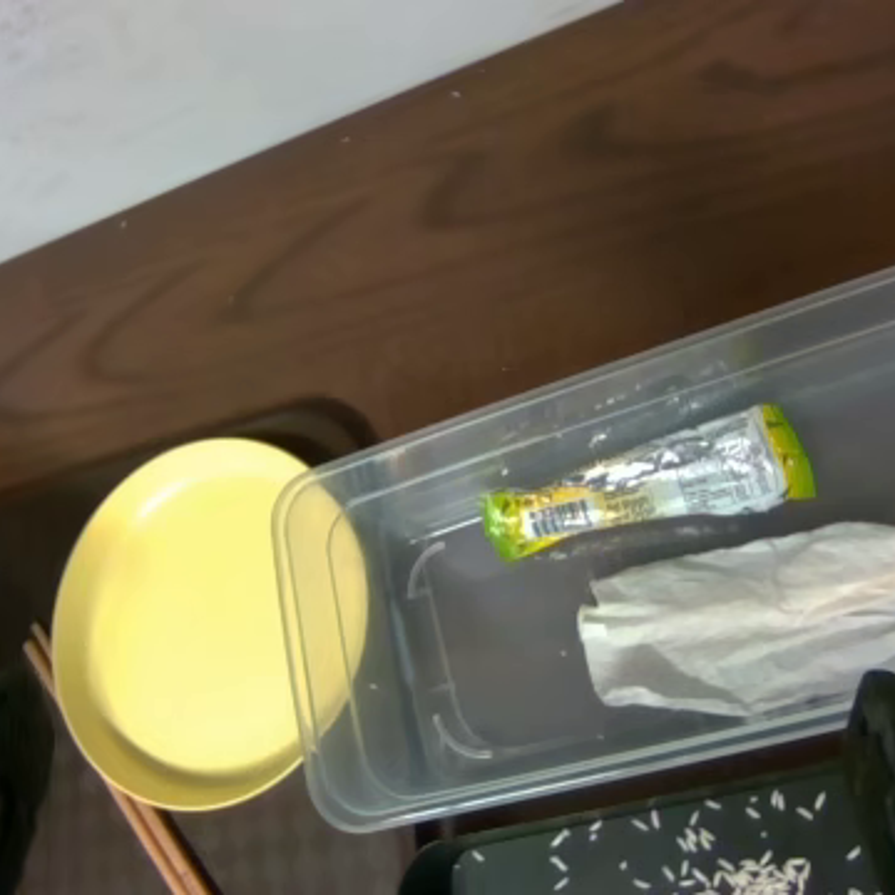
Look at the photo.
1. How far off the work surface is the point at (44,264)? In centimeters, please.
0.0 cm
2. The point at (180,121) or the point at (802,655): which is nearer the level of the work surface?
the point at (802,655)
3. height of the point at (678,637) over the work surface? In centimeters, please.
2.7 cm
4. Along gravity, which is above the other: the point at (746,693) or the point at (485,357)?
the point at (746,693)
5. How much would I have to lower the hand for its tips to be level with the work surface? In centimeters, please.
28.1 cm
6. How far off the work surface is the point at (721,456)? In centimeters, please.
4.3 cm
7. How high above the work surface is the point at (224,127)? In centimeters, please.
2.9 cm
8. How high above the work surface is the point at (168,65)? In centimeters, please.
8.3 cm
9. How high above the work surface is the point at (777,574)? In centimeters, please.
2.6 cm
